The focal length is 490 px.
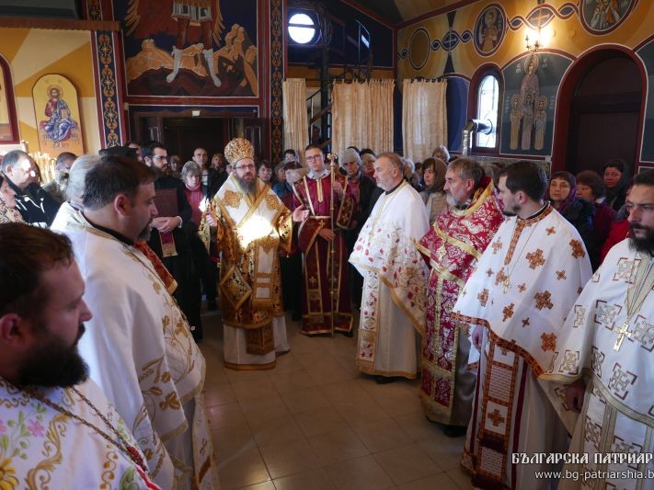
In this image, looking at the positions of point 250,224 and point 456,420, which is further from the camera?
point 250,224

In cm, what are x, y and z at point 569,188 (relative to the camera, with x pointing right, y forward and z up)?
(199, 399, 47)

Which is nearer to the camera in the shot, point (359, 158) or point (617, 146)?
point (359, 158)

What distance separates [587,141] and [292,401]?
7845 millimetres

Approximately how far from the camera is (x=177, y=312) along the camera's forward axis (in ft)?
7.18

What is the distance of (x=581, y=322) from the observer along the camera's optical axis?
2.27 m

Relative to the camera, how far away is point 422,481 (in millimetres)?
3069

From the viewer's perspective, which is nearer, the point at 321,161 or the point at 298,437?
the point at 298,437

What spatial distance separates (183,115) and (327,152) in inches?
160

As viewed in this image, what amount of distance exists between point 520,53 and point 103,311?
1022 cm

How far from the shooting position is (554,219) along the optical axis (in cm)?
265

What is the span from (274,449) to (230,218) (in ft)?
6.70

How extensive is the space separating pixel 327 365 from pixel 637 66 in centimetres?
709

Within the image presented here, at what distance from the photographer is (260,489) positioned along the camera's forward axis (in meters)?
3.01

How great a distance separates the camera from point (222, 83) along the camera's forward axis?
10438mm

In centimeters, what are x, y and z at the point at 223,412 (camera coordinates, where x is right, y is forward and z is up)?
(-83, 389, -134)

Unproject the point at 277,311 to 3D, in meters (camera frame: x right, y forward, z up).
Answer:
(-0.49, 4.75, -0.65)

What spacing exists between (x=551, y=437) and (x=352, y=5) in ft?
42.5

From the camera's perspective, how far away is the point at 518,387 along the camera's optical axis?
9.05 ft

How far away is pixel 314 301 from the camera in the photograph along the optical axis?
5523 millimetres

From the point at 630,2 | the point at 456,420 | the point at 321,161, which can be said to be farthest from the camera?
the point at 630,2

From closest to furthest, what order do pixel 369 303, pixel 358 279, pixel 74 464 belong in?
pixel 74 464 → pixel 369 303 → pixel 358 279

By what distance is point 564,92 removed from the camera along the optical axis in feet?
29.6
